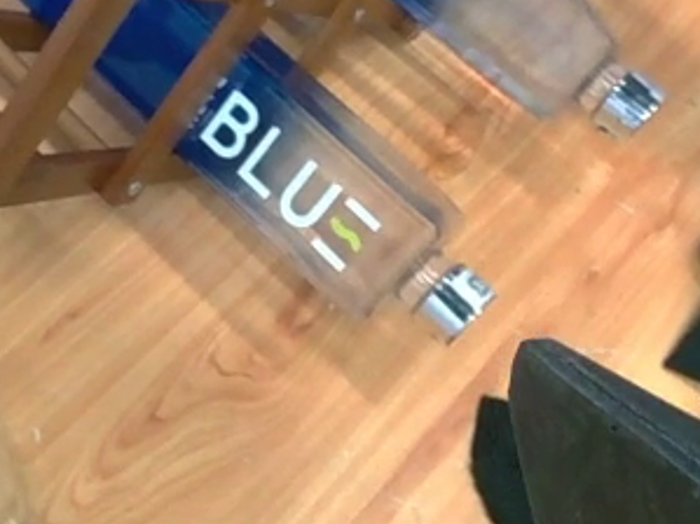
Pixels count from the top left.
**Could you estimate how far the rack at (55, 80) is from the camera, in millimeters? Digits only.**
326

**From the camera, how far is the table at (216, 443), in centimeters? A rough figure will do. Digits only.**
49

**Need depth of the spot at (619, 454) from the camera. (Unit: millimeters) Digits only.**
112

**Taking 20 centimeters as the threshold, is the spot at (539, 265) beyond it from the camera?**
Yes

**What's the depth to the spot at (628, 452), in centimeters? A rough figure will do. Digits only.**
11

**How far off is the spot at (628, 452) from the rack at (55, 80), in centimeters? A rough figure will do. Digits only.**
26

